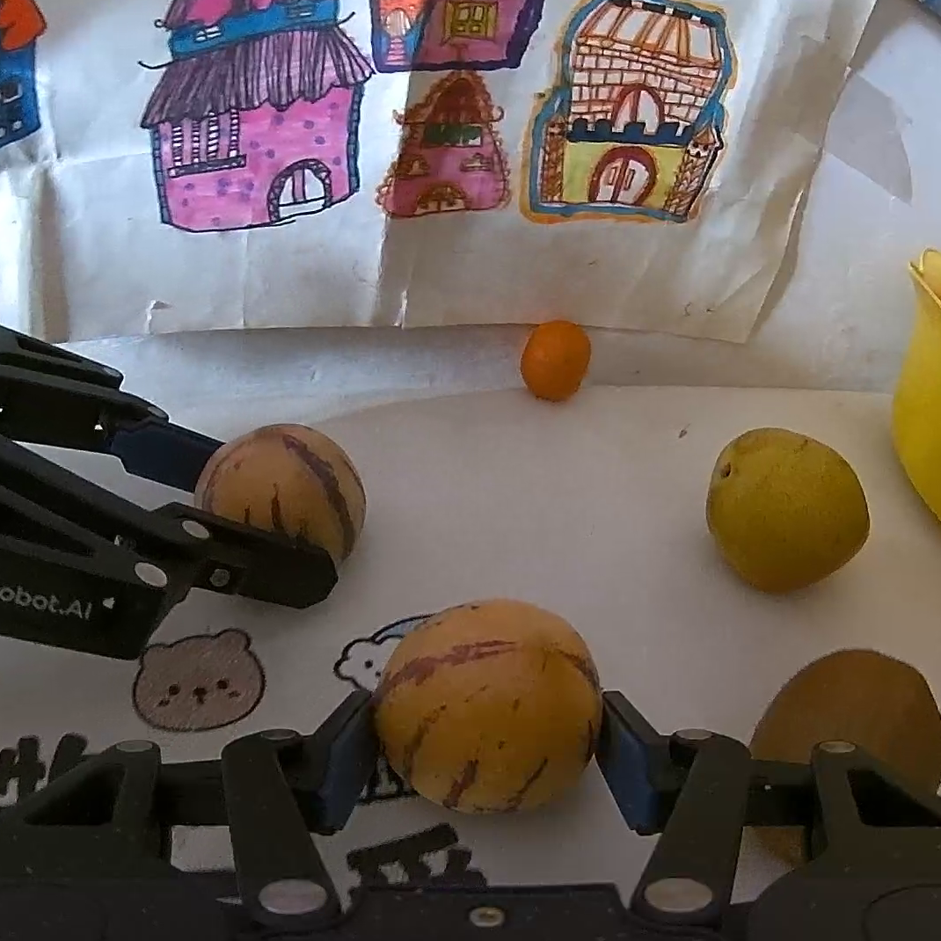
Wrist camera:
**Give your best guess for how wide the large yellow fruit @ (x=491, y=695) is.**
43 millimetres

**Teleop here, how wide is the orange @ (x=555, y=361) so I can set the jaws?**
27 millimetres

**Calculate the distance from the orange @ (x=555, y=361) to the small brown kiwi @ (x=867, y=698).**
179 millimetres

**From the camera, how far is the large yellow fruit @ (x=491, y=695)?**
114 millimetres

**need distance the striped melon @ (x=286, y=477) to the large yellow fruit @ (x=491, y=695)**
91 millimetres

